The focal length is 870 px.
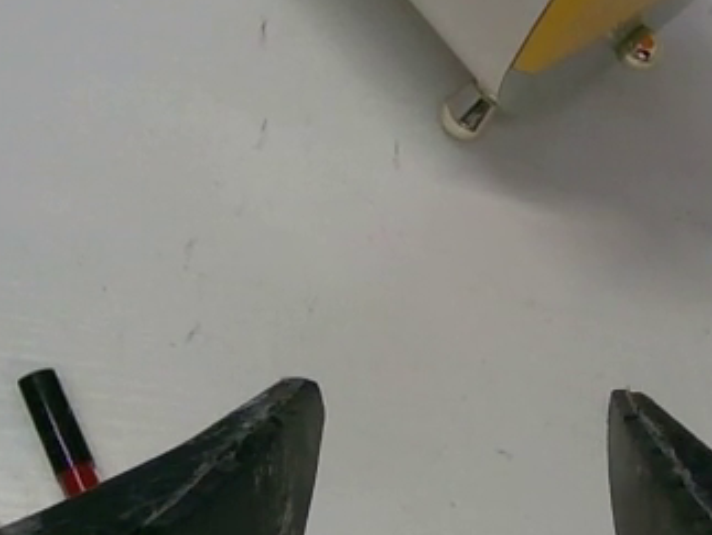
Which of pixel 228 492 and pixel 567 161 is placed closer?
pixel 228 492

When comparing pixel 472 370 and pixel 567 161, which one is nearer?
pixel 472 370

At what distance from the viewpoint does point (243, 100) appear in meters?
0.411

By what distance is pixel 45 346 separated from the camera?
345 mm

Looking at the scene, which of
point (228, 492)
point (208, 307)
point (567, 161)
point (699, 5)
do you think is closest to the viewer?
point (228, 492)

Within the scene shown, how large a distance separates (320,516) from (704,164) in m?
0.300

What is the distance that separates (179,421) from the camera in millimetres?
347

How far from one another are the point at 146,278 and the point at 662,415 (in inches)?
10.95

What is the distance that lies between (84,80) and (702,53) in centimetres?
35.4

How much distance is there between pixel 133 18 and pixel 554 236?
0.724 feet

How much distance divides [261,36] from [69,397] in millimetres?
192

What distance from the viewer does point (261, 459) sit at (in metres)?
0.119

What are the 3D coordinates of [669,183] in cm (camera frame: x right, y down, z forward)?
(17.4, -4.7, 46.6)

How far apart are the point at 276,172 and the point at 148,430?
0.419ft

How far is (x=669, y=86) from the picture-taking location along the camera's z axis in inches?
19.56

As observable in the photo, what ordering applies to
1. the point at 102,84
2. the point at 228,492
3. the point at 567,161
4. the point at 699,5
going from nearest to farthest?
the point at 228,492
the point at 102,84
the point at 567,161
the point at 699,5

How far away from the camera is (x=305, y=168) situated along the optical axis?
40.6cm

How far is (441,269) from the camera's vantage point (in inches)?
15.93

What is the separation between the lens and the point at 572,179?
448mm

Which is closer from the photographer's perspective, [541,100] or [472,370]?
[472,370]

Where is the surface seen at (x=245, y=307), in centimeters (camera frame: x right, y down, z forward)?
(-4.5, 1.7, 37.2)

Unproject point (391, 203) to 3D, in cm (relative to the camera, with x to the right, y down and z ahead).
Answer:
(1.7, -3.0, 41.1)

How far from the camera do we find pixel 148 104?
15.64 inches
